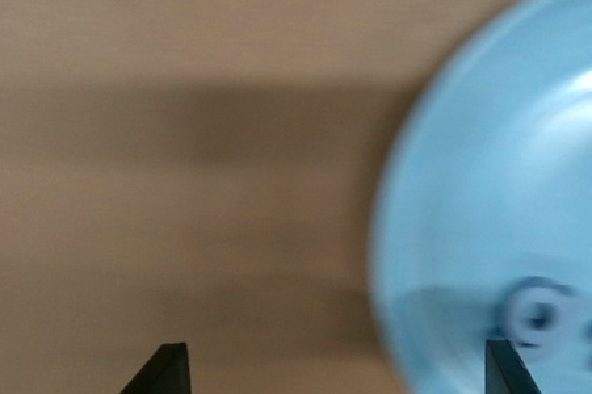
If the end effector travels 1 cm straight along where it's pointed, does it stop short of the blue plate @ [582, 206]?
yes
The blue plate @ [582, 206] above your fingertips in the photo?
Yes.
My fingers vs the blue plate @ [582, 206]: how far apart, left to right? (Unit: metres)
Around 0.09 m to the right.
